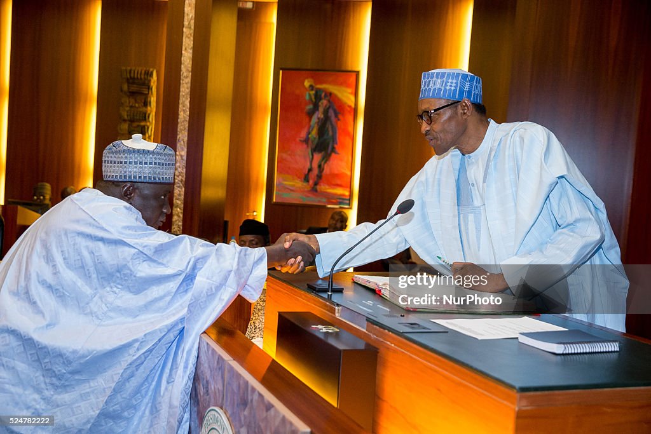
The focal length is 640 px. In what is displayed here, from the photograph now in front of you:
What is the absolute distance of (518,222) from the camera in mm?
2594

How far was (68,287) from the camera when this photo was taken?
2219 millimetres

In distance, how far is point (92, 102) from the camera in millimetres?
10445

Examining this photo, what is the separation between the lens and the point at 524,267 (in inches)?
92.7

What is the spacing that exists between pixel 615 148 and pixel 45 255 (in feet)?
13.7

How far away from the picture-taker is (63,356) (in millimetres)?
2129

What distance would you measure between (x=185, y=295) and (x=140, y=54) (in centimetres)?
890

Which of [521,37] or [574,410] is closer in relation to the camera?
[574,410]

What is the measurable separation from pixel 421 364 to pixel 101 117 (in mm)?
9676

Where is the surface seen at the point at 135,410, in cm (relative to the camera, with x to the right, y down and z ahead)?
(-64, 65, 216)

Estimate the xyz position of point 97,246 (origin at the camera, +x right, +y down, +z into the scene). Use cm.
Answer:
(-80, 10, 226)

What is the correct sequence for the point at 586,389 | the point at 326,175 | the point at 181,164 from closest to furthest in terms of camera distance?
the point at 586,389
the point at 181,164
the point at 326,175

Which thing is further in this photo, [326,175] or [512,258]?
[326,175]

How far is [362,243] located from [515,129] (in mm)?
891

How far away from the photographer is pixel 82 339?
2.14 m

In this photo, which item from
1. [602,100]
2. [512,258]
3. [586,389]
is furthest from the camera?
[602,100]

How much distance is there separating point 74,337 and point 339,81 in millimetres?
7859

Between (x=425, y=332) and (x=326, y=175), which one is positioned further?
(x=326, y=175)

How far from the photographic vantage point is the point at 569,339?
1655 mm

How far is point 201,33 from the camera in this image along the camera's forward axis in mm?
7117

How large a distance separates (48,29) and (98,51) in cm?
80

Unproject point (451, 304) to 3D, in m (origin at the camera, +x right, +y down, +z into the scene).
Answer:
(0.42, 0.29, 2.15)

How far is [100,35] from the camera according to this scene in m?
10.2
